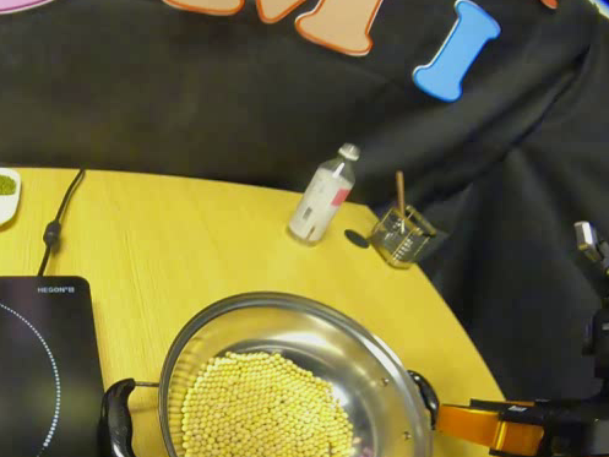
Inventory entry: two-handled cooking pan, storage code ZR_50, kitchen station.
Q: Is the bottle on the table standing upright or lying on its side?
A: The bottle is standing upright.
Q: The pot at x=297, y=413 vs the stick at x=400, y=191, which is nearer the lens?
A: the pot
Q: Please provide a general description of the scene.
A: A yellow wooden-looking table holds a cooktop, a wide pan with small yellow bean-like items in it, a bottle and a small mesh holder with a stick. Dark fabric hangs behind the table, with colorful letter-like shapes on it. An orange and black gripper is visible at the lower right edge.
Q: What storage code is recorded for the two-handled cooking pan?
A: ZR_50
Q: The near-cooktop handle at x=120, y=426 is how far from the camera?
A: 7.8 inches
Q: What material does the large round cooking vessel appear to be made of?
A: It appears to be made of shiny metal, such as stainless steel.
